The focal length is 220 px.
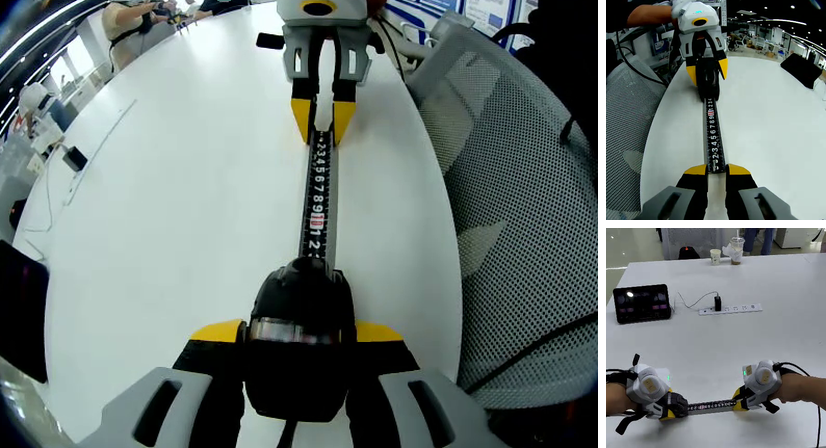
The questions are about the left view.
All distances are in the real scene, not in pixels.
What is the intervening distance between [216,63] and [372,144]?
423mm

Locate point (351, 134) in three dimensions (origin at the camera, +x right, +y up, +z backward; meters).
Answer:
(0.060, 0.103, -0.234)

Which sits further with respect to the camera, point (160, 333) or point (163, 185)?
point (163, 185)

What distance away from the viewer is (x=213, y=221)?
0.199m

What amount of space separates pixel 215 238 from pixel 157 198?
0.102 m

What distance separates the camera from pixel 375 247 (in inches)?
6.95

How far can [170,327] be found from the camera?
157mm

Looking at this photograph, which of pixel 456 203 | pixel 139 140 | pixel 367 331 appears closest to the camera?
pixel 367 331

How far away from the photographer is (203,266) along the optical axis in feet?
0.591

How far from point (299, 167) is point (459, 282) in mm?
194

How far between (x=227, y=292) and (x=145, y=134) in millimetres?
316

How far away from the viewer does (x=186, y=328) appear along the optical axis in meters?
0.156

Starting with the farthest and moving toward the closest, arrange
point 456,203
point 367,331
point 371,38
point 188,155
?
point 188,155
point 456,203
point 371,38
point 367,331

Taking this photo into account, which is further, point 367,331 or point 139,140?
point 139,140

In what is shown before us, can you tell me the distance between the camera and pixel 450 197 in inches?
8.47

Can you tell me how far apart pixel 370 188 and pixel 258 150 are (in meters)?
0.127

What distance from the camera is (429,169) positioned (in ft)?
0.677

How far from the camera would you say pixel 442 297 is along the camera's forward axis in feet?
0.499

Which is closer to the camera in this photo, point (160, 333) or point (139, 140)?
point (160, 333)

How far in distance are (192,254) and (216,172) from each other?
9.4 cm

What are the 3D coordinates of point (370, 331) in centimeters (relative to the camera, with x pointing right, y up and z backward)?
(3.2, -5.0, -8.9)

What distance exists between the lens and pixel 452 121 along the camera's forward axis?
8.48 inches

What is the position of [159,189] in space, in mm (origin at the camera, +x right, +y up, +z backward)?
(-168, 40, -225)
